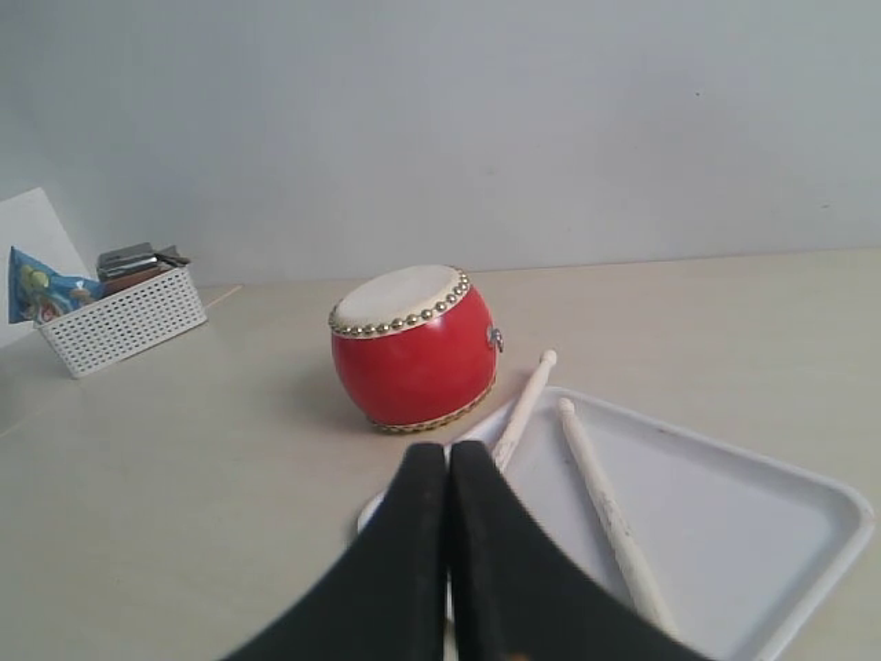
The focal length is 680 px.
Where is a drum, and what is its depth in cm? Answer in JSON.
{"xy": [413, 351], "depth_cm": 51.7}
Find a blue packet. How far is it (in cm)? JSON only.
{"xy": [35, 287], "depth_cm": 94.7}
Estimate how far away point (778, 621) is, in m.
0.316
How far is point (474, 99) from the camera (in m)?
0.751
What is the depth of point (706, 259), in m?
0.696
